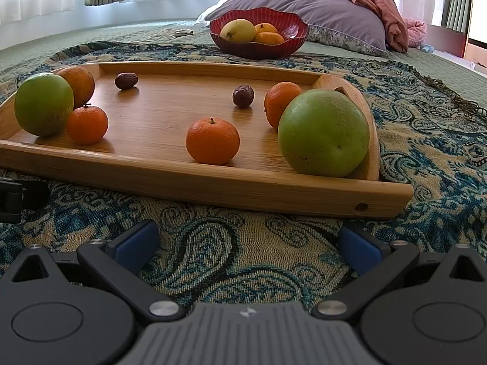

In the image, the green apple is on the right.
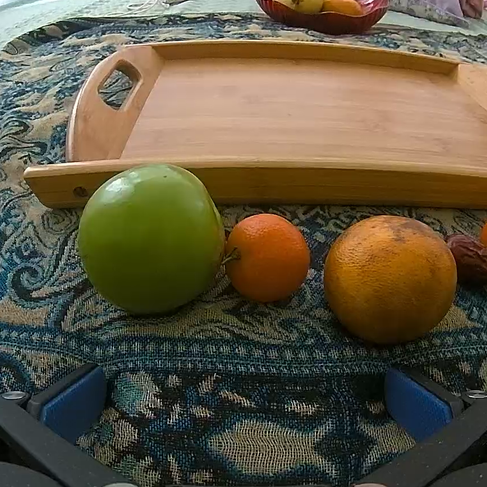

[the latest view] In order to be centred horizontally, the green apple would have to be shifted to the right.
